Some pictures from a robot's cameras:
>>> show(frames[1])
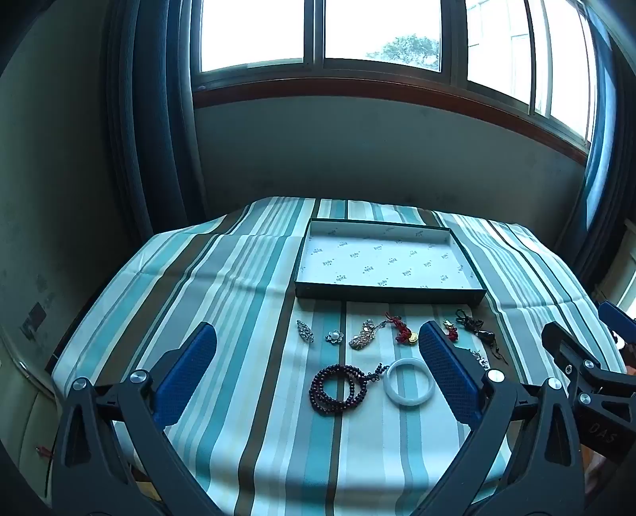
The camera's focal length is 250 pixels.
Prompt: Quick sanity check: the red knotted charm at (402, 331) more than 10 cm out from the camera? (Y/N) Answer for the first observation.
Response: Y

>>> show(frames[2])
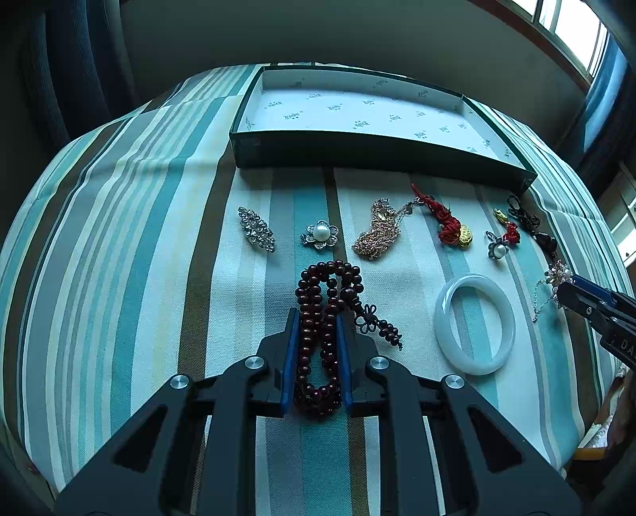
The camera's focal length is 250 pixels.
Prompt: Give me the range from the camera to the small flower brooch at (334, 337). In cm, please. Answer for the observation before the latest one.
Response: It's roughly 32.3 cm from the lens.

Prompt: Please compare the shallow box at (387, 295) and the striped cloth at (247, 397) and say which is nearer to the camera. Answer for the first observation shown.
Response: I'd say the striped cloth.

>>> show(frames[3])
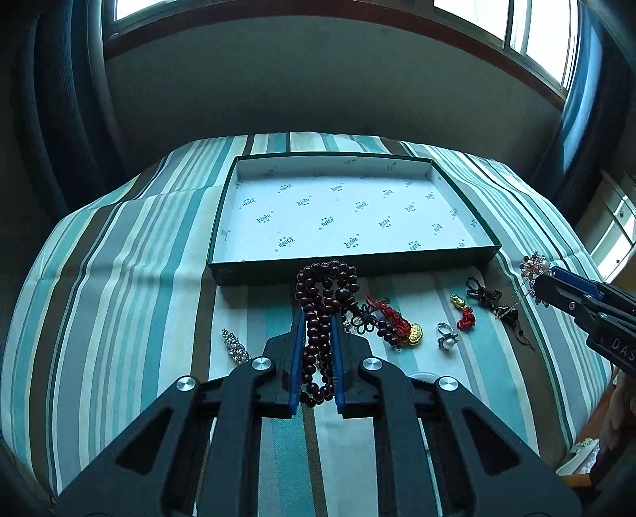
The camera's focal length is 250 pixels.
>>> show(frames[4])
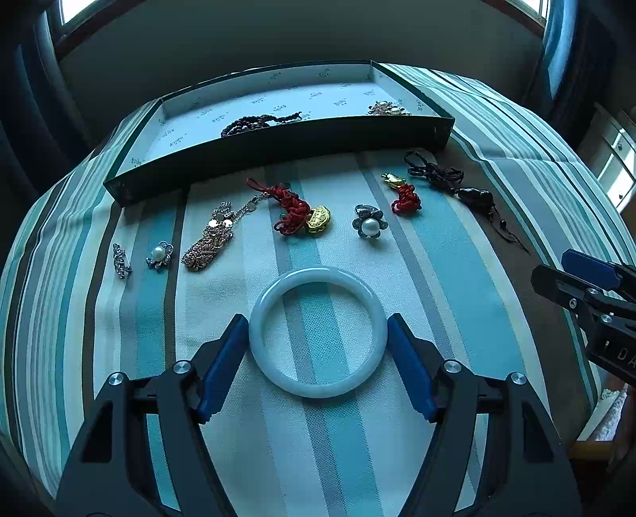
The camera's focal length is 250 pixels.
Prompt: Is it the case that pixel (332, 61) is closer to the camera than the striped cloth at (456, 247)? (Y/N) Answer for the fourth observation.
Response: N

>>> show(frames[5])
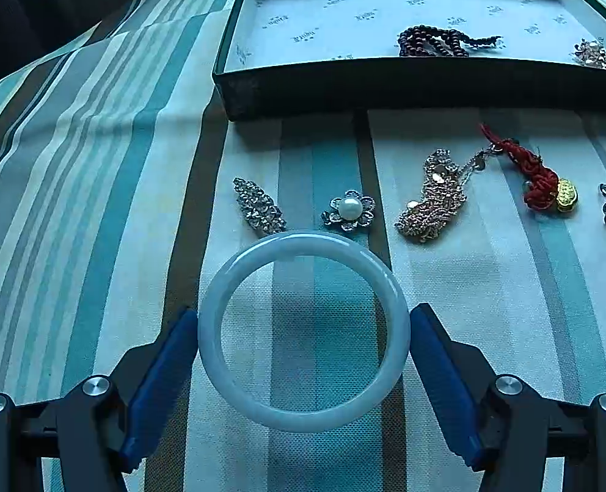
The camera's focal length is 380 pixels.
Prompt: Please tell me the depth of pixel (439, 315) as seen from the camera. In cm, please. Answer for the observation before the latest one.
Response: It's 12.4 cm away.

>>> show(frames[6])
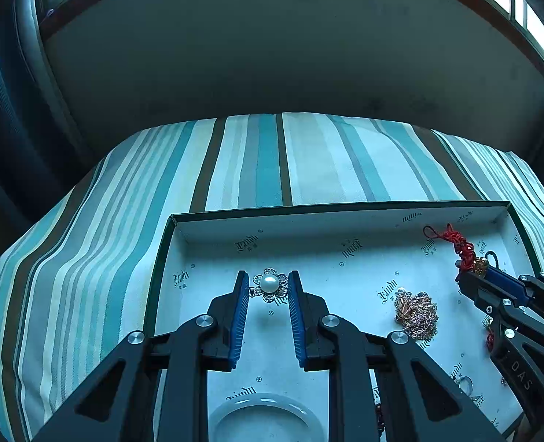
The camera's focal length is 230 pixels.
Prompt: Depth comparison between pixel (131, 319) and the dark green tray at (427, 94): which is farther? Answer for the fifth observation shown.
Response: That's the dark green tray at (427, 94).

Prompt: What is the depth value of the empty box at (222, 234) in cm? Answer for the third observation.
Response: Looks like 25.4 cm.

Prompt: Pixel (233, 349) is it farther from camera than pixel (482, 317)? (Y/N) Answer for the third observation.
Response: N

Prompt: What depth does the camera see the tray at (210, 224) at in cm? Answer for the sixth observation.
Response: It's 14.7 cm away.

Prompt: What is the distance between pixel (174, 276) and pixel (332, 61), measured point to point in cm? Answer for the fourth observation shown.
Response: About 35.5 cm, straight-line.

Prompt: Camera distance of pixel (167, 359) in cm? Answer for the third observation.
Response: Depth: 17.3 cm.

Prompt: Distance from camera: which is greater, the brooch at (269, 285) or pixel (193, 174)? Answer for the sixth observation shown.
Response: Pixel (193, 174).

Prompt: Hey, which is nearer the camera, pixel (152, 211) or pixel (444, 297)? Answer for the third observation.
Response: Pixel (444, 297) sits closer.

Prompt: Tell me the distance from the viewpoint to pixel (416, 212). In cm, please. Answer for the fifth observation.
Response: Roughly 16.1 cm from the viewpoint.

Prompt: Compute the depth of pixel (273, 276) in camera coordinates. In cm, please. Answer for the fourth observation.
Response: It's roughly 14.0 cm from the lens.

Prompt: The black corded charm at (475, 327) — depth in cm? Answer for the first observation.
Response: Maybe 32.1 cm.

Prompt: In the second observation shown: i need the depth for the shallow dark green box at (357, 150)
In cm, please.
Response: 17.9 cm from the camera.

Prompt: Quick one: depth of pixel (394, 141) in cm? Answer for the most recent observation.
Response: The depth is 25.8 cm.

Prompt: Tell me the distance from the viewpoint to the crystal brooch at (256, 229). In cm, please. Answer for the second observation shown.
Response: Maybe 15.2 cm.

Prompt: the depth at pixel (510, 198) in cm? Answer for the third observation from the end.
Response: The camera is 17.0 cm from pixel (510, 198).

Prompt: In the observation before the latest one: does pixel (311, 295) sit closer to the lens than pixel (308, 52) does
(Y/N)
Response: Y

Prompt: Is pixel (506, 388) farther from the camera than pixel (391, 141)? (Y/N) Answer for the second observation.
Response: N

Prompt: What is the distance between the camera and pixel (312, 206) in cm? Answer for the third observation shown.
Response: 31.3 cm or so.

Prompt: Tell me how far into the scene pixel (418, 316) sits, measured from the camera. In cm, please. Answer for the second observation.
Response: Roughly 13.6 cm.

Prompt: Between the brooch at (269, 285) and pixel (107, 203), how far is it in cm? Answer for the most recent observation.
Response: About 23.4 cm.

